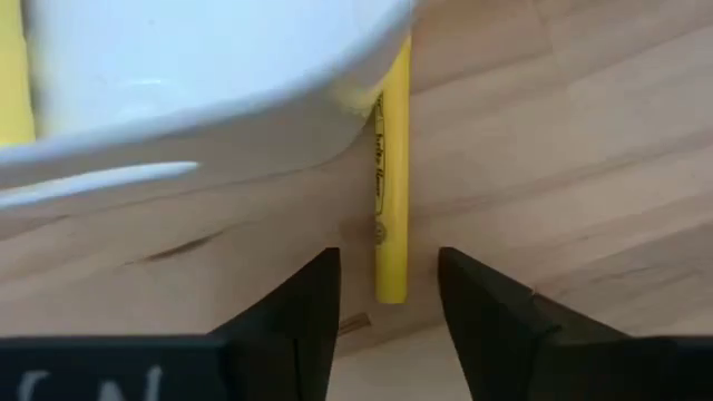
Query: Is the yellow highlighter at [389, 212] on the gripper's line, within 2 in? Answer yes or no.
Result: Yes
